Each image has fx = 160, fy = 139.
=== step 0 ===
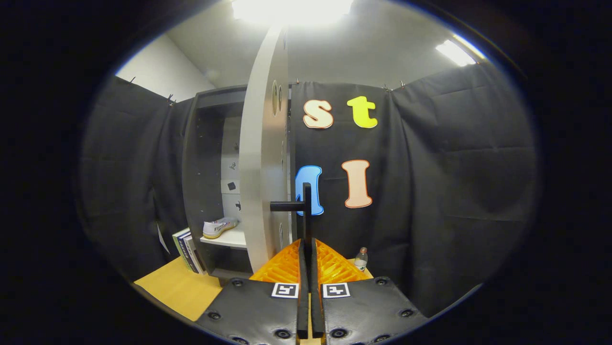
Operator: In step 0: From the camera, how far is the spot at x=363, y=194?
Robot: 11.6 in.
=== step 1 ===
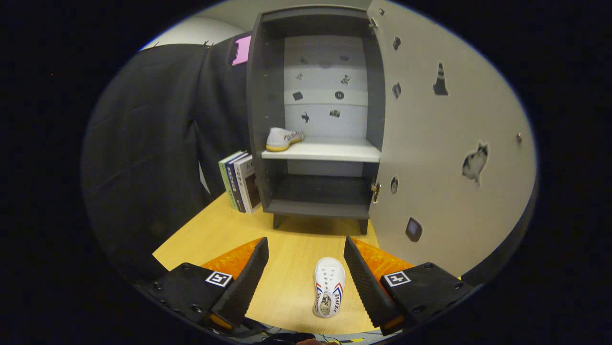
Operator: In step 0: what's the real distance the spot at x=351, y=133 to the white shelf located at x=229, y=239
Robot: ~11.3 in
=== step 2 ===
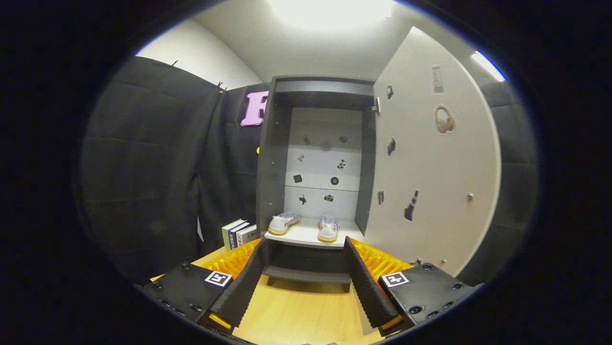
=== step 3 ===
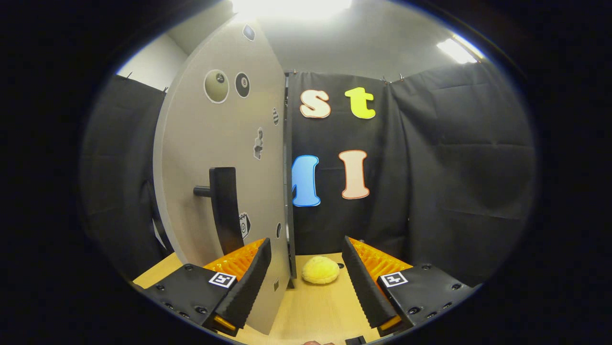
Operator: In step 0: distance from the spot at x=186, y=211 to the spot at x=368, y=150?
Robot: Around 12.5 in, point to point.
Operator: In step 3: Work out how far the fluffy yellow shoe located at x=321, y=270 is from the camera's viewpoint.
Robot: About 21.8 in from the camera.
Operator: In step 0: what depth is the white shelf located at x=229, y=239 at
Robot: Its depth is about 6.0 in.
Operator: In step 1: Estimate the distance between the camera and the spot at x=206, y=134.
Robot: That's 18.7 in.
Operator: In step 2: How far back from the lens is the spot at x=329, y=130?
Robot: About 28.1 in.
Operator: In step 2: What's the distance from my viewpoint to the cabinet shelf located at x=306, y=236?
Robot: About 19.1 in.
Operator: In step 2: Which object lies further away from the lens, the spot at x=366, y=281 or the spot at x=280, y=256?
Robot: That would be the spot at x=280, y=256.
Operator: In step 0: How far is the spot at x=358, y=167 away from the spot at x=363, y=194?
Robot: About 2.5 in, straight-line.
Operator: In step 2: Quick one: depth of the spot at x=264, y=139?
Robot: Somewhere near 17.6 in.
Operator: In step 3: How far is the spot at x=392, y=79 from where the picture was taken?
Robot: Close to 35.8 in.
